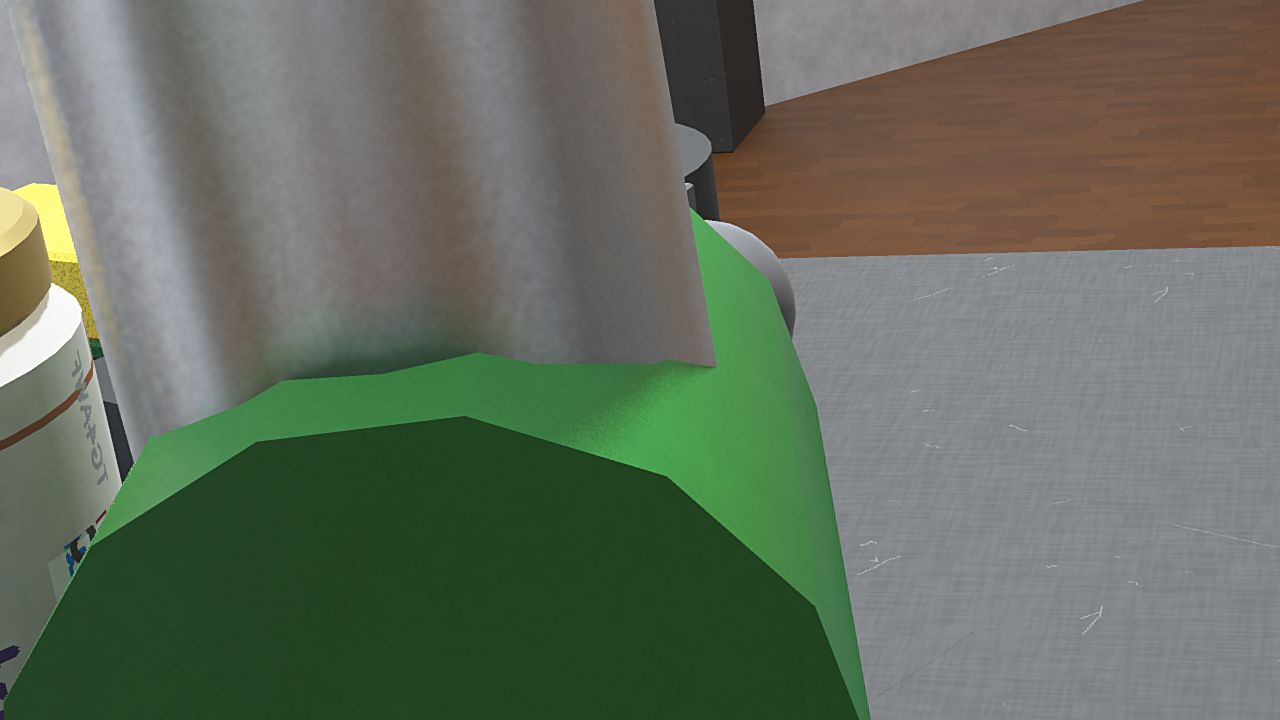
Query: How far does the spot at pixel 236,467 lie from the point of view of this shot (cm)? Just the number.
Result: 23.5
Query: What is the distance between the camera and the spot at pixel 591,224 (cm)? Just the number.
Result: 25.4
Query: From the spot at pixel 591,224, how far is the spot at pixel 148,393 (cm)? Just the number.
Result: 5.6
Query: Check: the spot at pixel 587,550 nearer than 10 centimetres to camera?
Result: no
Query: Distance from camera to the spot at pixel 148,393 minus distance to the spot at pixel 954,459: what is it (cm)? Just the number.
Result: -28.3
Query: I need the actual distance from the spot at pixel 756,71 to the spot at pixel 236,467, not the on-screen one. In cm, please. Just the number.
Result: 344.1
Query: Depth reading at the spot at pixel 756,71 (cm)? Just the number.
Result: 363.4
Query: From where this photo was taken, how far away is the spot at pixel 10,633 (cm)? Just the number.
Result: 35.7
